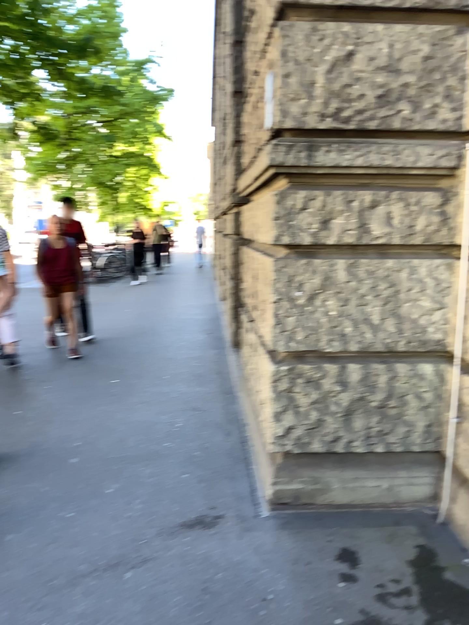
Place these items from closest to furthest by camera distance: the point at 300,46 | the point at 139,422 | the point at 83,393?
1. the point at 300,46
2. the point at 139,422
3. the point at 83,393

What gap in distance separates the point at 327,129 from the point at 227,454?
1.96 metres

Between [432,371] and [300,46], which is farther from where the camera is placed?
[432,371]

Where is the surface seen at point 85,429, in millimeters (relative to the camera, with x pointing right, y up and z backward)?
(-1026, -814, -3557)

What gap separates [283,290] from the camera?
2.42 meters

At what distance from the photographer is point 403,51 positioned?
7.47ft

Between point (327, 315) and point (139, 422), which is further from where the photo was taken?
point (139, 422)

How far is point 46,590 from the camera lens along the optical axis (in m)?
2.00

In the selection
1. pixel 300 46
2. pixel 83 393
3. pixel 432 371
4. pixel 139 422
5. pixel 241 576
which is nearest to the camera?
pixel 241 576

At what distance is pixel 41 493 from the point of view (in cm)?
270

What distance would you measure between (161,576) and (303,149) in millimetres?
1896

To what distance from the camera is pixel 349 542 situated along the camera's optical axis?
232 cm

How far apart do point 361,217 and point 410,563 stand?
59.3 inches

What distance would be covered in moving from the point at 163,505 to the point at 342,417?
99 cm

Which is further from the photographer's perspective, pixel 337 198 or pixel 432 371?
pixel 432 371

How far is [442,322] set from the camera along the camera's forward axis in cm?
248

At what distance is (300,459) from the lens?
8.48ft

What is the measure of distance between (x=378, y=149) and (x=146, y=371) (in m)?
3.32

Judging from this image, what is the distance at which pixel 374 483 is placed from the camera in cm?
261

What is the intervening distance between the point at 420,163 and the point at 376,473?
151 centimetres

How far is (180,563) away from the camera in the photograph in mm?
2164

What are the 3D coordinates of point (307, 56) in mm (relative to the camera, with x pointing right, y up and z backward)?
(314, 1107, -2262)

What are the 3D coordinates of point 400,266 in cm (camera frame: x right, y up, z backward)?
(77, 21, -244)
